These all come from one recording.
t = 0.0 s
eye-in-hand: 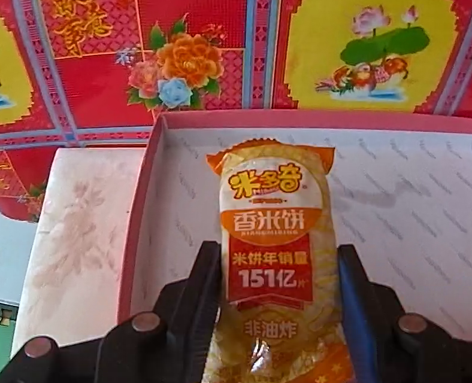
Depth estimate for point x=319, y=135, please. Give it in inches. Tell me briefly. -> From the lens, point x=319, y=135 is about 10.4 inches away.
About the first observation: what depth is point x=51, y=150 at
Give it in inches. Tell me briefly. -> The picture puts point x=51, y=150 at a depth of 11.2 inches.
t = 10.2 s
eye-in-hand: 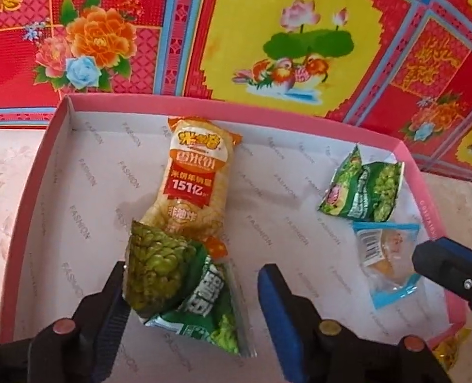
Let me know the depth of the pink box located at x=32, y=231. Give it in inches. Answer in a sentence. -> Looking through the camera, the pink box located at x=32, y=231 is about 4.9 inches away.
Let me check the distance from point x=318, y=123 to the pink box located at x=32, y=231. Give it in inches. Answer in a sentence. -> In the real scene, point x=318, y=123 and the pink box located at x=32, y=231 are separated by 8.1 inches, point to point.
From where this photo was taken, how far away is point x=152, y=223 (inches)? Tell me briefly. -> The camera is separated from point x=152, y=223 by 5.7 inches.
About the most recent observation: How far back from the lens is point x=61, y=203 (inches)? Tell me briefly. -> Point x=61, y=203 appears at a camera distance of 6.0 inches.
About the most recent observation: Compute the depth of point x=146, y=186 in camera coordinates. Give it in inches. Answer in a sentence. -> From the look of it, point x=146, y=186 is 6.9 inches from the camera.
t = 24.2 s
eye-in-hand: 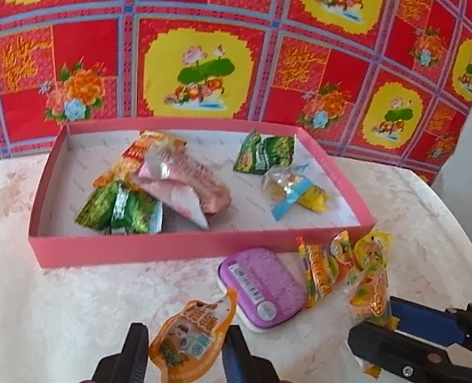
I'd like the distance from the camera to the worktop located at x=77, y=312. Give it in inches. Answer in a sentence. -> Seen from the camera, the worktop located at x=77, y=312 lies at a depth of 6.1 inches.
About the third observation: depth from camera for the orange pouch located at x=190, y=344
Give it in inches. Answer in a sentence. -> The orange pouch located at x=190, y=344 has a depth from the camera of 3.9 inches.
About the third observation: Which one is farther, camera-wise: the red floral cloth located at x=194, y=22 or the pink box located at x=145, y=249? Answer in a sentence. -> For the red floral cloth located at x=194, y=22 versus the pink box located at x=145, y=249, the deeper object is the red floral cloth.
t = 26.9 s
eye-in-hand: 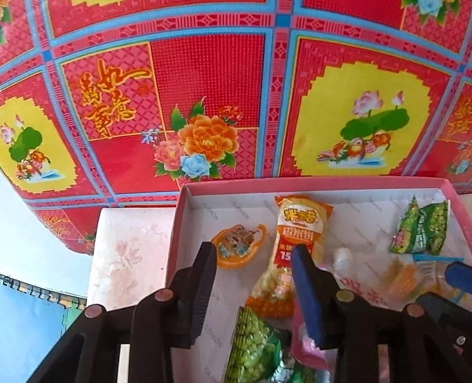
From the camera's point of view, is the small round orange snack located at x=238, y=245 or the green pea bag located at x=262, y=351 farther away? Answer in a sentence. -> Of the two, the green pea bag located at x=262, y=351 and the small round orange snack located at x=238, y=245, the farther is the small round orange snack.
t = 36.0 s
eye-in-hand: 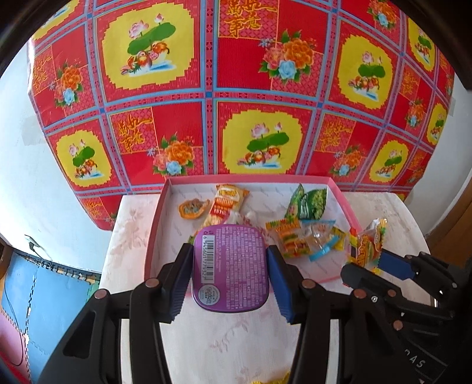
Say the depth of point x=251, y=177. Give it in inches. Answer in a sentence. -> In this image, the depth of point x=251, y=177 is roughly 11.1 inches.
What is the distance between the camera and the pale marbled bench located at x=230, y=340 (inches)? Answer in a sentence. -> The pale marbled bench located at x=230, y=340 appears at a camera distance of 5.8 inches.
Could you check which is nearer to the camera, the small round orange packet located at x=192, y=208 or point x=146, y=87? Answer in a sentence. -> Between the small round orange packet located at x=192, y=208 and point x=146, y=87, the lens is nearest to point x=146, y=87.
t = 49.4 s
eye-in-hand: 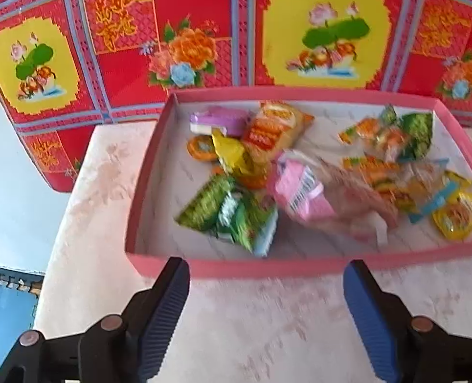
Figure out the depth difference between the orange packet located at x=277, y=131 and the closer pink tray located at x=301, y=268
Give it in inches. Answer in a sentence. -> Subtracting the depth of the pink tray located at x=301, y=268 from that of the orange packet located at x=277, y=131 gives 2.7 inches.
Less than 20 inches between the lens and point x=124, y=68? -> yes
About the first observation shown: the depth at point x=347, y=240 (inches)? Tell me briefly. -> Measured from the camera, point x=347, y=240 is 8.8 inches away.
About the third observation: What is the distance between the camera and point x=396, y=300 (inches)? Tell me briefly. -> Along the camera's viewing axis, point x=396, y=300 is 6.0 inches out.
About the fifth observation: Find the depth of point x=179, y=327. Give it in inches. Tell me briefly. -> The range from the camera to point x=179, y=327 is 6.1 inches.
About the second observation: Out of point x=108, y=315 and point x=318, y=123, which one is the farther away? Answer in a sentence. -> In terms of distance to the camera, between point x=108, y=315 and point x=318, y=123 the larger belongs to point x=318, y=123.
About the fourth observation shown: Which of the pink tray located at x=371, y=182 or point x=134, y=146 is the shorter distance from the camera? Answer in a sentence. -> Between the pink tray located at x=371, y=182 and point x=134, y=146, the one that comes first in depth is point x=134, y=146.
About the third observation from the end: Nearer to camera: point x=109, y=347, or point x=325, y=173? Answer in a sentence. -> Between point x=109, y=347 and point x=325, y=173, the lens is nearest to point x=109, y=347.
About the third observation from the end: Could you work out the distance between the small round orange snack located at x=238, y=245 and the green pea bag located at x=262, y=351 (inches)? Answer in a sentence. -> The green pea bag located at x=262, y=351 lies at a distance from the small round orange snack located at x=238, y=245 of about 3.1 inches.
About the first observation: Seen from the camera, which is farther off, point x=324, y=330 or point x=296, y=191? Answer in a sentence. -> Between point x=324, y=330 and point x=296, y=191, the greater distance from the camera belongs to point x=296, y=191.
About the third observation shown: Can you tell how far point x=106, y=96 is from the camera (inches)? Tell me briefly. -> Point x=106, y=96 is at a depth of 11.1 inches.
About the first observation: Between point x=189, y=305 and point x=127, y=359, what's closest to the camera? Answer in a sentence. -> Point x=189, y=305 and point x=127, y=359 differ in depth, and the closer of them is point x=127, y=359.
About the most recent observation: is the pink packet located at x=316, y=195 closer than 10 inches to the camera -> yes
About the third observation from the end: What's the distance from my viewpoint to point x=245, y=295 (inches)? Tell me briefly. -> Point x=245, y=295 sits 6.4 inches from the camera.
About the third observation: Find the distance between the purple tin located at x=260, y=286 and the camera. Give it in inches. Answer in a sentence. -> Along the camera's viewing axis, the purple tin located at x=260, y=286 is 7.3 inches out.
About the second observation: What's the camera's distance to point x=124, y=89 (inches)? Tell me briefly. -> Point x=124, y=89 appears at a camera distance of 6.9 inches.
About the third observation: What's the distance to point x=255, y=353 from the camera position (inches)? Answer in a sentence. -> From where the picture was taken, point x=255, y=353 is about 6.5 inches away.
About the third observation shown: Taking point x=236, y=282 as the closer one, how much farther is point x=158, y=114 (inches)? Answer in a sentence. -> Seen from the camera, point x=158, y=114 lies further off than point x=236, y=282 by about 5.1 inches.
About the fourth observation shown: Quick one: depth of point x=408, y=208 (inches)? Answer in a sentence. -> From the look of it, point x=408, y=208 is 7.0 inches from the camera.
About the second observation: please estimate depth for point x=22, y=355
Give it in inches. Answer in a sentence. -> From the look of it, point x=22, y=355 is 2.3 inches from the camera.
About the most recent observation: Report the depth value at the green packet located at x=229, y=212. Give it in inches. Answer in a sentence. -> From the lens, the green packet located at x=229, y=212 is about 6.9 inches away.
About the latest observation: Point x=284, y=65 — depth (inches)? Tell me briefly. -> Measured from the camera, point x=284, y=65 is 10.0 inches away.
